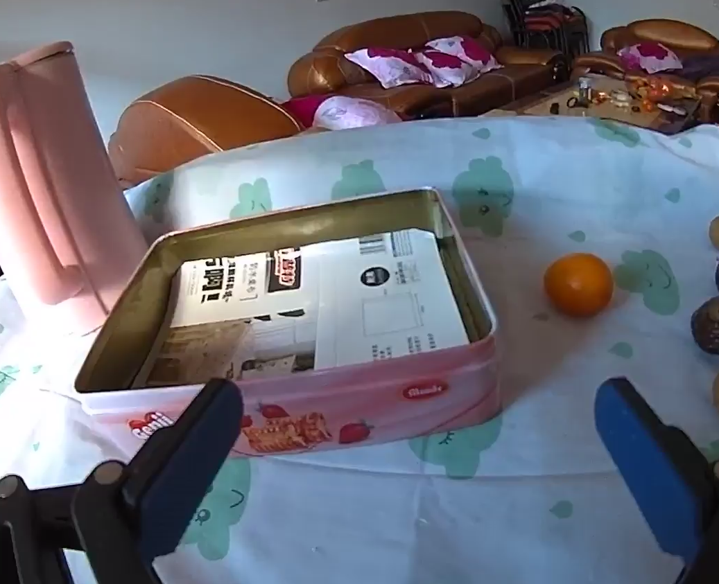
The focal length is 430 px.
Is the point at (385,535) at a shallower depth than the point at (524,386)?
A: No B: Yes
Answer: B
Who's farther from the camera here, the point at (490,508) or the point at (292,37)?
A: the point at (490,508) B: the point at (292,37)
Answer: B
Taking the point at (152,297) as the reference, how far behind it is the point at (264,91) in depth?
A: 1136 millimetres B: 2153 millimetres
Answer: B
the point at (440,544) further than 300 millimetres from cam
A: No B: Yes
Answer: A
